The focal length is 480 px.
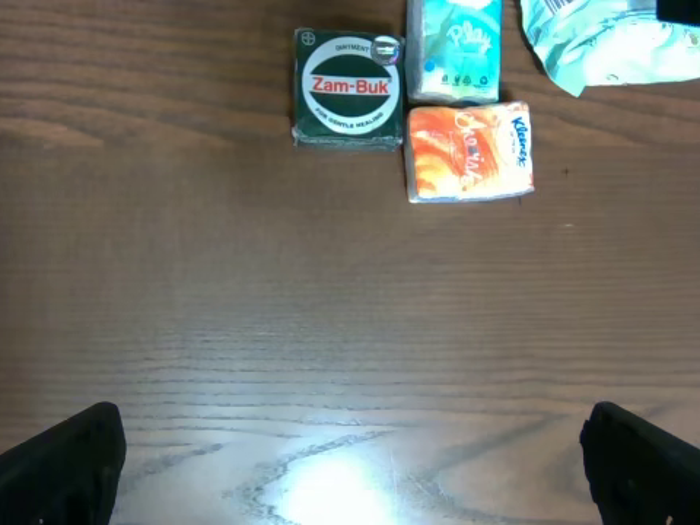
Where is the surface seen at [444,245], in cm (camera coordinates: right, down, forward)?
(6.0, -1.1, 30.4)

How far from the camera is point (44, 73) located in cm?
27.2

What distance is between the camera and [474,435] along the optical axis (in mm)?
310

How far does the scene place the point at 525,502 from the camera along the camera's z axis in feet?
1.035

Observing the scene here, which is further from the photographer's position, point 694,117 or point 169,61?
point 694,117

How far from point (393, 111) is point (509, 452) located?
0.232 metres

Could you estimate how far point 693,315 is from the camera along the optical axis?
0.327 m

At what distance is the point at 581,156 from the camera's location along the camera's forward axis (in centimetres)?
31.4

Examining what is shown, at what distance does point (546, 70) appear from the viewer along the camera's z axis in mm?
294

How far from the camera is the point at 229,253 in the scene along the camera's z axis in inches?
11.32

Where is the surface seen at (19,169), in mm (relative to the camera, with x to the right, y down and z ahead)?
(-191, -54, 271)

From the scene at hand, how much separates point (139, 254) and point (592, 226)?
11.46 inches

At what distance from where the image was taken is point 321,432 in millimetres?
297

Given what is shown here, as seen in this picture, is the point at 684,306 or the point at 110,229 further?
the point at 684,306

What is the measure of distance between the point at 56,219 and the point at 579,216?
0.327m

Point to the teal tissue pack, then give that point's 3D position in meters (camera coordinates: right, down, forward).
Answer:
(454, 43), at (0.059, -0.125, 0.268)

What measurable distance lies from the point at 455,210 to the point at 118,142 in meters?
0.209
